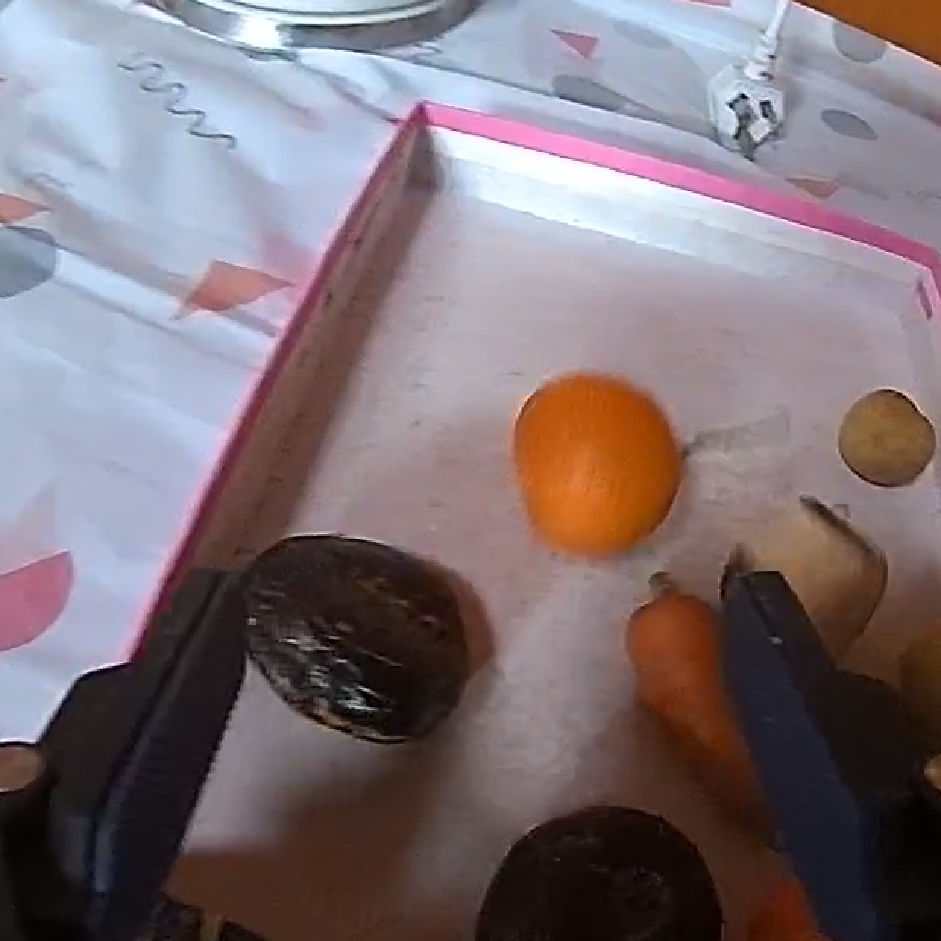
Q: 0.02 metres of clearance, enough for the unsorted orange at (592,445)?
A: No
